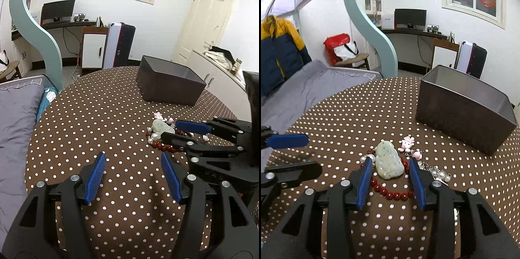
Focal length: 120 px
quick check: the pendant at [161, 127] or the box at [168, 89] closer to cam?
Answer:
the pendant
What's the depth of pixel [198, 158] in this frame? In millimeters, please. A rough figure will do. Write numbers in words.
Answer:
one hundred one millimetres
Let me know how far beyond pixel [46, 134] pixel [61, 73] sits along the viewing direction. In millimeters, please. A rough figure will do. Write numbers in words.
Answer:
four hundred nineteen millimetres
